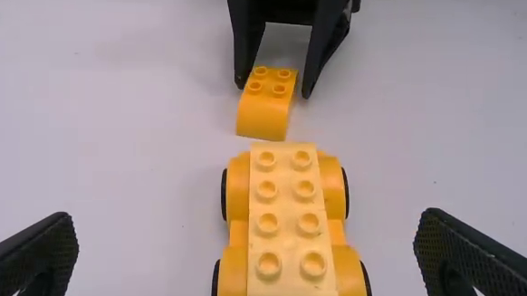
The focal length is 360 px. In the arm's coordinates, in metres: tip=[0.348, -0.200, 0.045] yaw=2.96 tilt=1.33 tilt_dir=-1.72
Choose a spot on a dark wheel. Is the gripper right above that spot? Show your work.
Dark wheel: at (215, 270)
Where the gripper would land: (261, 293)
Offset right in the picture ≈ -0.020 m
Offset up in the picture ≈ 0.017 m
Picture right, in the arm's axes = (cos(yaw), sin(yaw)) = (cos(2.96), sin(2.96)) = (-0.984, 0.181)
Picture up, in the arm's axes = (-sin(yaw), cos(yaw)) = (-0.181, -0.984)
Move = offset right · picture right + offset up · picture up = -0.020 · (-0.984, 0.181) + 0.017 · (-0.181, -0.984) = (0.017, -0.020) m
Goal = tip + move = (0.348, -0.200) + (0.017, -0.020) = (0.365, -0.220) m
Distance to move = √(0.017² + (-0.020)²) = 0.026 m
Lined up (within 0.02 m)? 0.026 ≥ 0.02, so no
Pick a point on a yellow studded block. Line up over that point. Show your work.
Yellow studded block: at (264, 108)
Where the gripper would land: (261, 293)
Offset right in the picture ≈ 0.004 m
Offset up in the picture ≈ 0.116 m
Picture right, in the arm's axes = (cos(yaw), sin(yaw)) = (cos(2.96), sin(2.96)) = (-0.984, 0.181)
Picture up, in the arm's axes = (-sin(yaw), cos(yaw)) = (-0.181, -0.984)
Move = offset right · picture right + offset up · picture up = 0.004 · (-0.984, 0.181) + 0.116 · (-0.181, -0.984) = (-0.025, -0.113) m
Goal = tip + move = (0.348, -0.200) + (-0.025, -0.113) = (0.323, -0.313) m
Distance to move = √((-0.025)² + (-0.113)²) = 0.116 m
Lined up already (within 0.02 m)? 0.116 ≥ 0.02, so no
